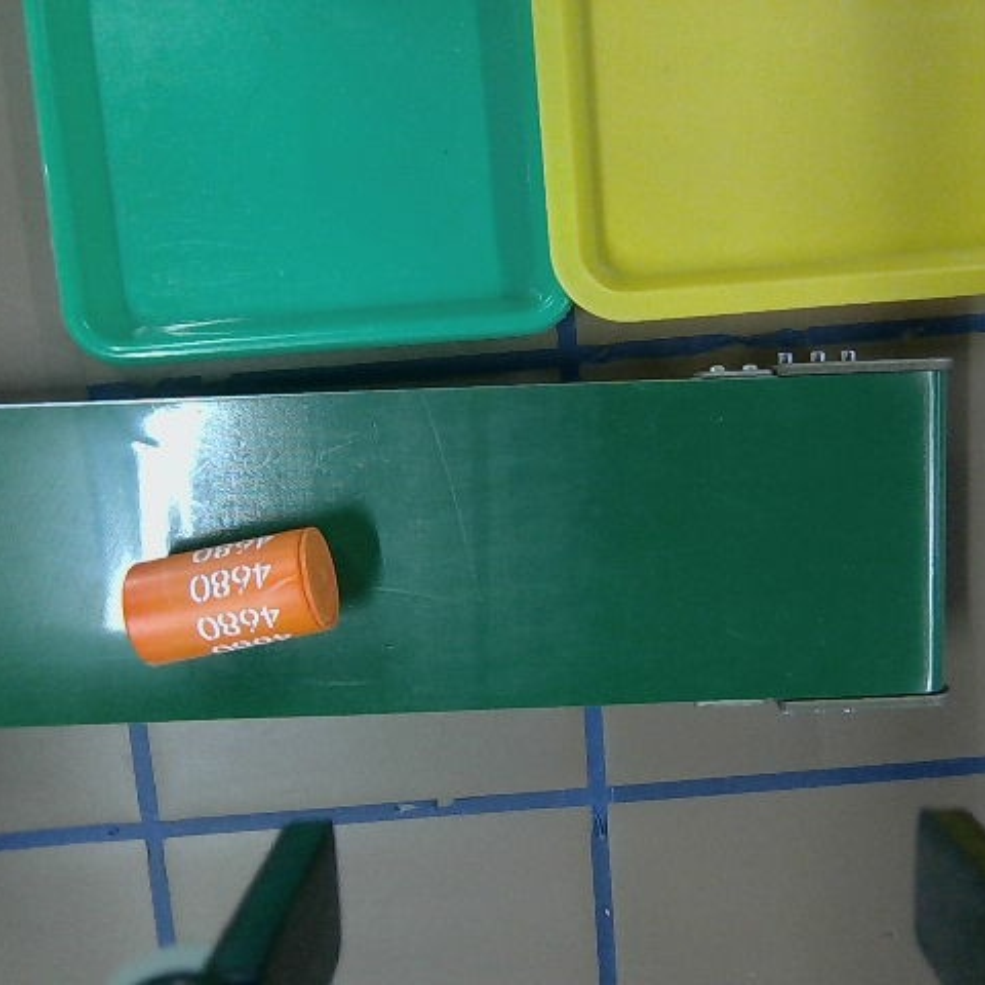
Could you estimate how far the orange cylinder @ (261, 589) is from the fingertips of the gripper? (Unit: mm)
286 millimeters

